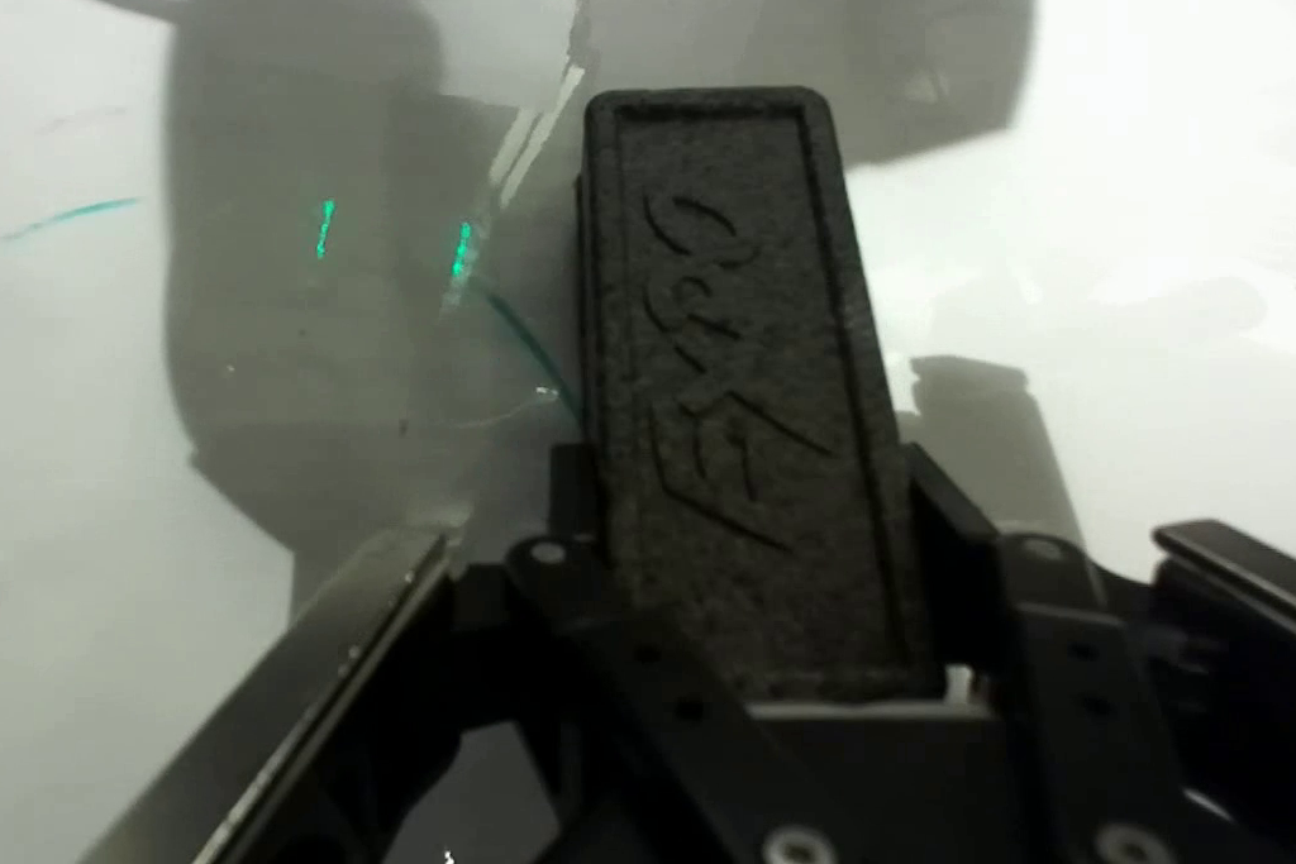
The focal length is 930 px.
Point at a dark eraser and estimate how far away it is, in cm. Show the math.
Location: (741, 419)
Opposite edges: (586, 425), (884, 374)
Size in pixels = sqrt((884 - 586)^2 + (425 - 374)^2) = 302 px
Physical size ≈ 4.9 cm
Depth = focal length * physical size / size in pixels = 930 * 4.9 / 302 = 15.1 cm
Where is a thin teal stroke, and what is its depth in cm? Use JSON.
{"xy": [110, 204], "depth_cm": 20.5}
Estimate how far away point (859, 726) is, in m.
0.093
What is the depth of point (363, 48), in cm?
22.2
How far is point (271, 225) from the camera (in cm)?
20.6
